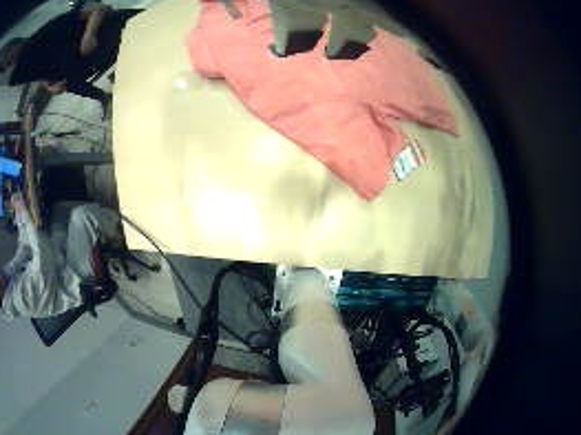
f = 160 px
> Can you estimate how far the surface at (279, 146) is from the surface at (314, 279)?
distance from the surface at (314, 279) to the surface at (279, 146) is roughly 9 in
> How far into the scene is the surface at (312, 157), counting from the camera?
The range from the camera to the surface at (312, 157) is 11 in.
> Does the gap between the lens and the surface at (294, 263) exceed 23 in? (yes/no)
No.
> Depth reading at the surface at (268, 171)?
In this image, the depth of the surface at (268, 171) is roughly 11 in.
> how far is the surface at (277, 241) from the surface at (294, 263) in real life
Straight-line distance, the surface at (294, 263) to the surface at (277, 241): 2 in.
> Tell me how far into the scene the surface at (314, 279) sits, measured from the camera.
Relative to the camera, the surface at (314, 279) sits at a depth of 12 in.
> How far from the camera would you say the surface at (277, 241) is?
Relative to the camera, the surface at (277, 241) sits at a depth of 11 in.
